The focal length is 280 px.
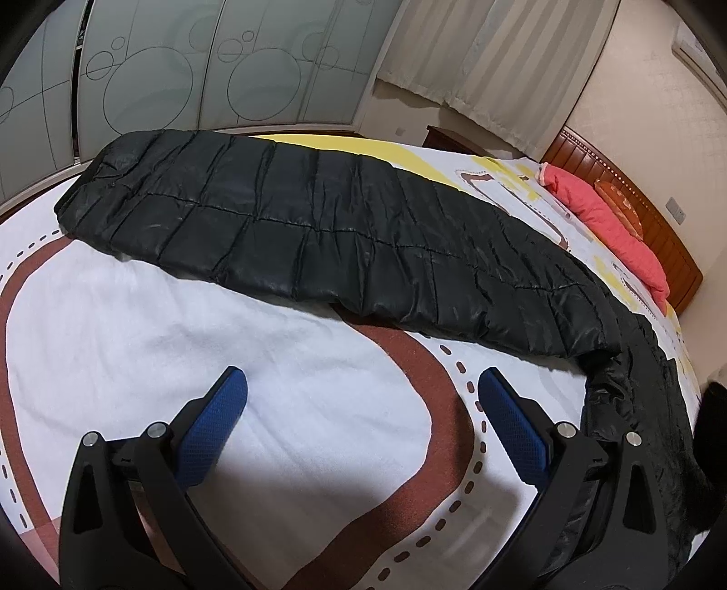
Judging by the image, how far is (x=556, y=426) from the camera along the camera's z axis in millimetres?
63

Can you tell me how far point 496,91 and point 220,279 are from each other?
1876mm

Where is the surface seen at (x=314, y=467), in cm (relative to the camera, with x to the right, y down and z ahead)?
(-1.8, 6.3, 8.8)

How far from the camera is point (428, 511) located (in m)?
0.087

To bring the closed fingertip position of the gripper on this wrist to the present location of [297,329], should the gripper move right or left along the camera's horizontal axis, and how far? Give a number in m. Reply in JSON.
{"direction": "left", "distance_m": 0.030}

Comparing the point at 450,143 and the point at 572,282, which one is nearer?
the point at 572,282

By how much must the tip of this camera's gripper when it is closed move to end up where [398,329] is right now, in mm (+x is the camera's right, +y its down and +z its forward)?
(19, -17, 16)

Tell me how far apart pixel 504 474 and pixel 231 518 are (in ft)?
0.404

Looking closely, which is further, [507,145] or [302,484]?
[507,145]

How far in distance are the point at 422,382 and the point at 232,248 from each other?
0.395ft

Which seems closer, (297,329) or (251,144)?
(297,329)

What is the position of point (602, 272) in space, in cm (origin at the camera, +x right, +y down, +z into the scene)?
(54.7, -5.6, 46.5)

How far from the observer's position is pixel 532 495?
10.0 centimetres

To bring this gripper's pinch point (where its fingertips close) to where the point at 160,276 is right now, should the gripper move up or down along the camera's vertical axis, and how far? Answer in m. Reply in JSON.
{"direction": "up", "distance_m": 0.045}

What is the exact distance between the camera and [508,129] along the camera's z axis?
1.325 meters

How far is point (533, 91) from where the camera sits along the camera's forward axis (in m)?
1.094

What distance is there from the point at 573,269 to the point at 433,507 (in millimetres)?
235

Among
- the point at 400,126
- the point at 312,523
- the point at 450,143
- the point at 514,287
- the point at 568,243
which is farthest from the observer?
the point at 400,126

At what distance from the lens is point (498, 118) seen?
4.323ft

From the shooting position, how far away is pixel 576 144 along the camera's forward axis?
1.105 m

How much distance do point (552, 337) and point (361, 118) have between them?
2.451m

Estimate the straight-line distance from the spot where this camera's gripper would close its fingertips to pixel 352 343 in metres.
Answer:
0.013

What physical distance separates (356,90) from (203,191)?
2.272m

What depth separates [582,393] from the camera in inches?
6.53

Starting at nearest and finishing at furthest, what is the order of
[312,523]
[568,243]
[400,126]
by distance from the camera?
1. [312,523]
2. [568,243]
3. [400,126]

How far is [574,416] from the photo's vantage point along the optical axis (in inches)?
5.78

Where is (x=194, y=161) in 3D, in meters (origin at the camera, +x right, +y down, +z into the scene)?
(-0.133, -0.106, 0.172)
